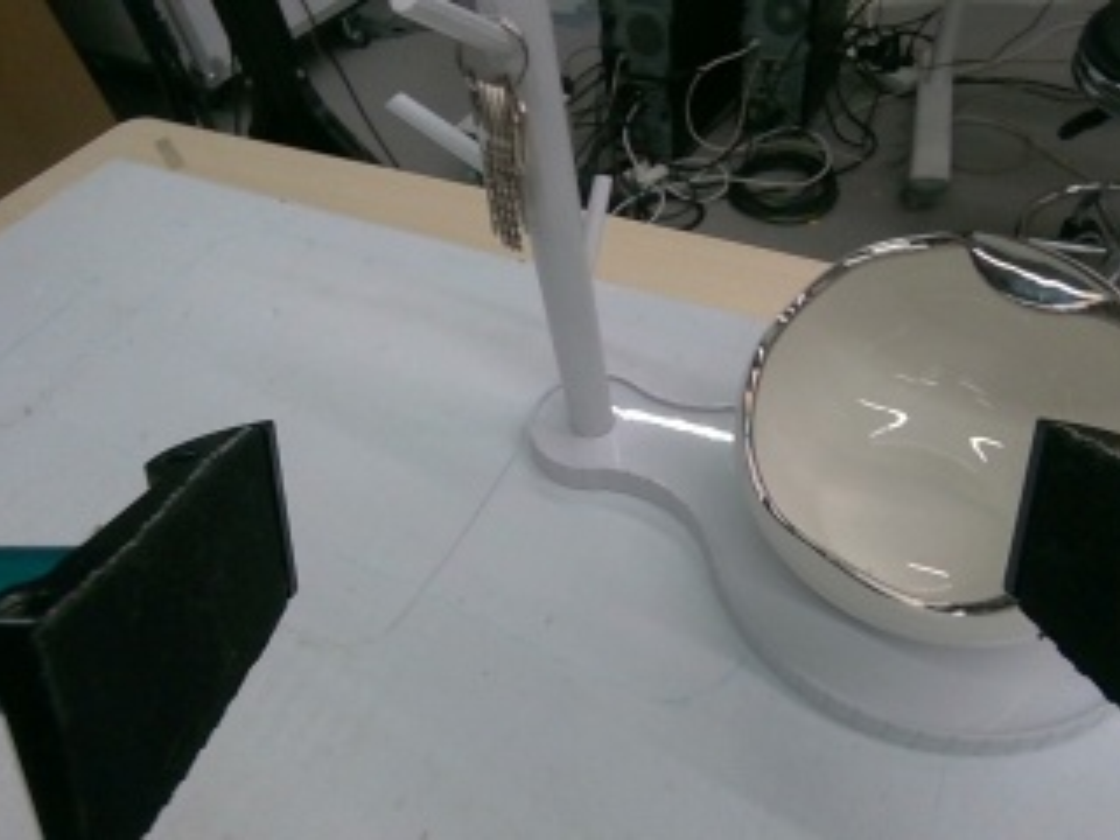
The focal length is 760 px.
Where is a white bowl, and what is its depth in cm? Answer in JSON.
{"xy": [957, 337], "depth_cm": 27.2}
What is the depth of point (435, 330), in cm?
42.2
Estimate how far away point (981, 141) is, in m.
1.545
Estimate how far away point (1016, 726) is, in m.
0.245
